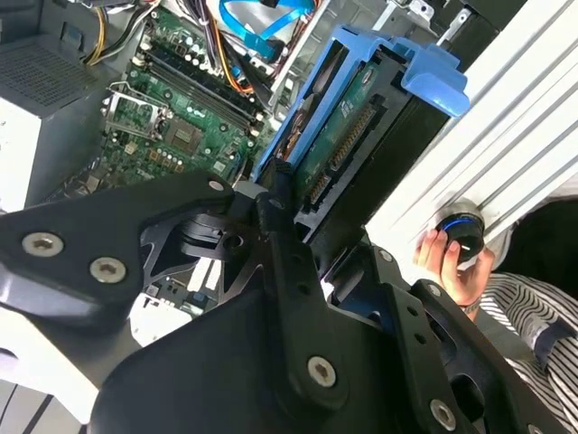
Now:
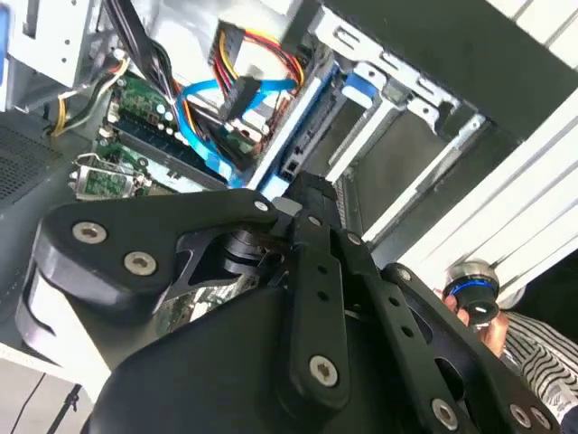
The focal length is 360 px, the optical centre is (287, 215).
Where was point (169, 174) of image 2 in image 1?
[191, 106]
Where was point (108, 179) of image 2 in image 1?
[135, 111]
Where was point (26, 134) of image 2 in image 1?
[66, 59]
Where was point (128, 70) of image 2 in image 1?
[161, 5]
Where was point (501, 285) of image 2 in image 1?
[487, 226]
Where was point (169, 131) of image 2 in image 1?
[195, 62]
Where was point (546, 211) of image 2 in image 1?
[527, 152]
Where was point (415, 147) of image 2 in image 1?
hidden
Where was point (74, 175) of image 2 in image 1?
[106, 102]
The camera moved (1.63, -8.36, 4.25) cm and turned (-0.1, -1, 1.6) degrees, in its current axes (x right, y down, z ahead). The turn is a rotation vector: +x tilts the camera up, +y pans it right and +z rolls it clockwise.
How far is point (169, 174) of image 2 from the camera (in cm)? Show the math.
Same point in image 1: (191, 106)
Lens distortion: small
Without the rotation = (191, 106) rotated by (0.1, 1, -1.6) degrees = (195, 108)
Parallax in y = 108 - 174 = -66 px
Pixels from centre = 108 - 215 = -107 px
Depth = (focal length * move down - pixels from centre * move ahead) / parallax = (360 * (-8.36) - (-107) * 4.25) / (-66) = (-3009.6 - (-454.75)) / (-66) = -2554.85 / (-66) = 38.7 cm
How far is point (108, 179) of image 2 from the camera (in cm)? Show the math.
Same point in image 1: (135, 111)
Lens distortion: small
Without the rotation = (135, 111) rotated by (0.1, 1, -1.6) degrees = (139, 115)
Parallax in y = 115 - 179 = -64 px
Pixels from centre = 115 - 215 = -100 px
Depth = (focal length * move down - pixels from centre * move ahead) / parallax = (360 * (-8.36) - (-100) * 4.25) / (-64) = (-3009.6 - (-425)) / (-64) = -2584.6 / (-64) = 40.4 cm
